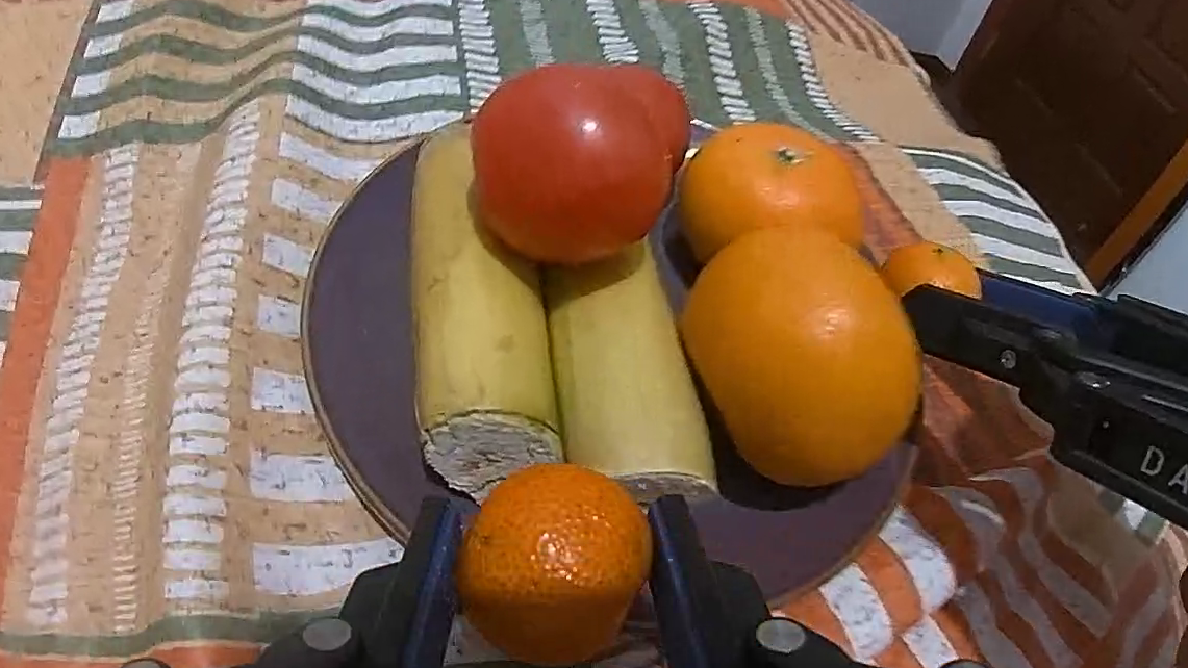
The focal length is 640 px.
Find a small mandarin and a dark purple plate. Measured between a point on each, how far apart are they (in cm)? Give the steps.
Small mandarin: pixel (552, 561), depth ≈ 10.0 cm
Dark purple plate: pixel (349, 348), depth ≈ 16.8 cm
Offset across the image ≈ 6.6 cm
Depth offset = 16.8 - 10.0 = 6.8 cm
Total distance = √(offset across the image² + depth offset²) = √(6.6² + 6.8²) = 9.5 cm
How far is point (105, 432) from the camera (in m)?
0.154
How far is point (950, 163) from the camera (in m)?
0.297
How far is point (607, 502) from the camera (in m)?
0.108
